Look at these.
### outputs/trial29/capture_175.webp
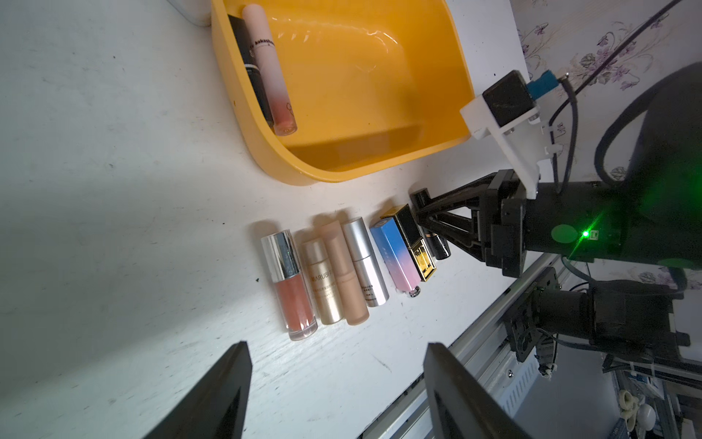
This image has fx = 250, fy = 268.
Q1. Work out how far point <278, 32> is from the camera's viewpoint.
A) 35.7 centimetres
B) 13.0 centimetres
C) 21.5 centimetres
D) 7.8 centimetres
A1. C

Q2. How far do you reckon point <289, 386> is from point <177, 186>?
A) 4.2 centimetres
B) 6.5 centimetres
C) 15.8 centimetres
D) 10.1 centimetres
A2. C

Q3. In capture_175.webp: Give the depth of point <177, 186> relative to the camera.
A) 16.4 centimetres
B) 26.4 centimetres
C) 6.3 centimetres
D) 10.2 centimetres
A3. A

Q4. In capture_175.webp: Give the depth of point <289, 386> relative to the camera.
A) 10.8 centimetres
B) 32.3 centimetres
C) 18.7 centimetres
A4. C

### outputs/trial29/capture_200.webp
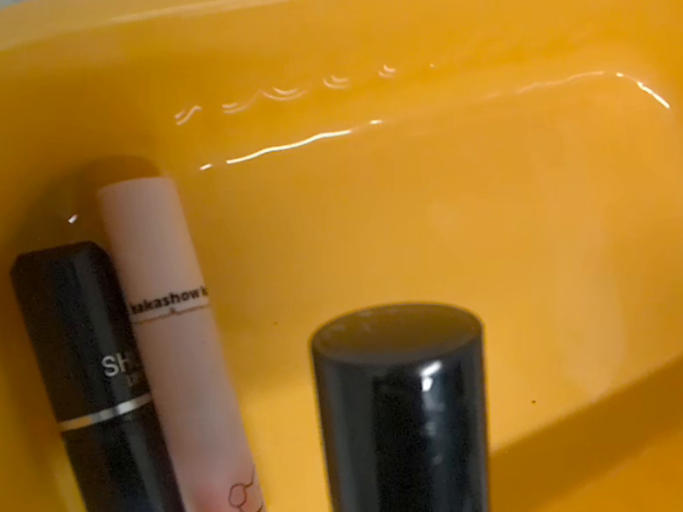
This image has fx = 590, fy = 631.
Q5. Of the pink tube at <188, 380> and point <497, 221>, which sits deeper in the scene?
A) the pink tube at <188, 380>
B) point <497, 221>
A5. B

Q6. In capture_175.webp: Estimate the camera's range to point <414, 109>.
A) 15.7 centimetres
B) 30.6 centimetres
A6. B

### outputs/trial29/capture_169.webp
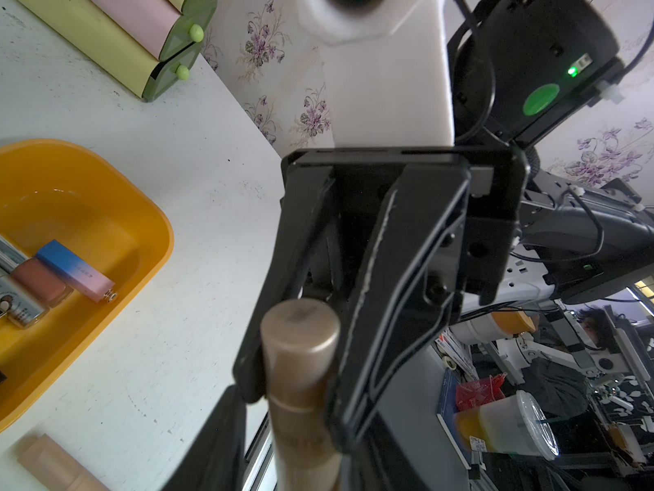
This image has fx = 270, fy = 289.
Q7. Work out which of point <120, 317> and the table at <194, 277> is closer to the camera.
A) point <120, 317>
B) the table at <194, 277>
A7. A

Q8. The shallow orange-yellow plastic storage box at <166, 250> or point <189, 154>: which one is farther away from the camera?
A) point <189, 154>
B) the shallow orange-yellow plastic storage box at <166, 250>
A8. A

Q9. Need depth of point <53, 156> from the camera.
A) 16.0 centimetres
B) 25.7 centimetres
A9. B

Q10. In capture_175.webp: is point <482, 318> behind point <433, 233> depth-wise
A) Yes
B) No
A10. A

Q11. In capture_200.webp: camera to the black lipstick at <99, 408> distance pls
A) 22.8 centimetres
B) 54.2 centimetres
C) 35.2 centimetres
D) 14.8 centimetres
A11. D

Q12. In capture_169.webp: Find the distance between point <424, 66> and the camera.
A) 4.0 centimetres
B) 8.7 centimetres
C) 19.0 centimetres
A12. B

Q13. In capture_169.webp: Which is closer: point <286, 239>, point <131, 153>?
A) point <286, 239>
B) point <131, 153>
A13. A

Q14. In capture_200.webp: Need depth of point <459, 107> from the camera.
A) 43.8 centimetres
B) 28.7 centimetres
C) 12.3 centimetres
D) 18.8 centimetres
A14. D

